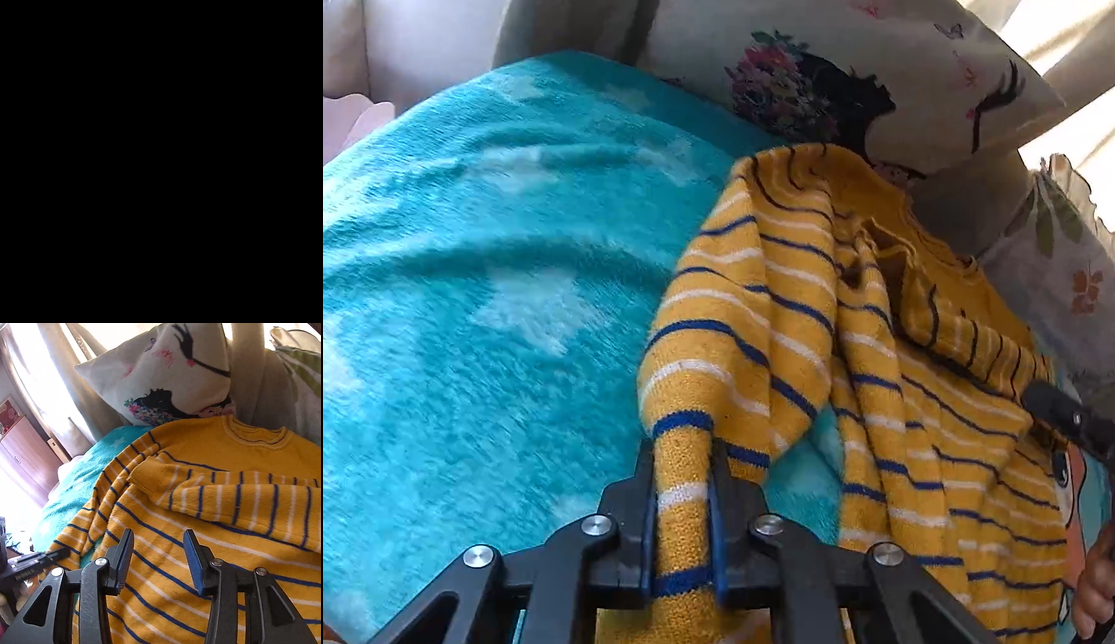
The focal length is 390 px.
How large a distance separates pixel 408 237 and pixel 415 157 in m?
0.075

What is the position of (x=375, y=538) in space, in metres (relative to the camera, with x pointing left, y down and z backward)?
(0.113, 0.071, -0.074)

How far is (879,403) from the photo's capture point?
17.7 cm

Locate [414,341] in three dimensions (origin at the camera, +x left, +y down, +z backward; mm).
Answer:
(121, 6, -119)

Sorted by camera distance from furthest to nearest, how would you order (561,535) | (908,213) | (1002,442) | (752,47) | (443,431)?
(908,213), (752,47), (1002,442), (443,431), (561,535)

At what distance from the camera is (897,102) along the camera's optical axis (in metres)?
0.286

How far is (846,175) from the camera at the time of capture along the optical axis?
32.9cm

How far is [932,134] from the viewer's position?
303 millimetres

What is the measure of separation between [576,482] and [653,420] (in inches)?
1.49

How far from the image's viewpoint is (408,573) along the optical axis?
0.242ft

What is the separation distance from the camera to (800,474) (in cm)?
16.0

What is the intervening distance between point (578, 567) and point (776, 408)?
0.378 ft

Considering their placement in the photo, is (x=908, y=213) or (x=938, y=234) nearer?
(x=908, y=213)

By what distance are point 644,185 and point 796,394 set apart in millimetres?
159

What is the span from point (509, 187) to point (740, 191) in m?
0.132

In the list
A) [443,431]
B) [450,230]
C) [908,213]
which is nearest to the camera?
[443,431]

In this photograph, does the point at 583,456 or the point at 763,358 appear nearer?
the point at 583,456

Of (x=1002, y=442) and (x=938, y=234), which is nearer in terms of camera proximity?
(x=1002, y=442)

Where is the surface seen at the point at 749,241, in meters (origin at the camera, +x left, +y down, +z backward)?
(-0.016, -0.040, -0.187)

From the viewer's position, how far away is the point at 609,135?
0.826 ft

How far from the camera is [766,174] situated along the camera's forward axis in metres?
0.247

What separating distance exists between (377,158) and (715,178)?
237 millimetres

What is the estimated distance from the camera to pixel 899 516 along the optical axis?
5.89 inches
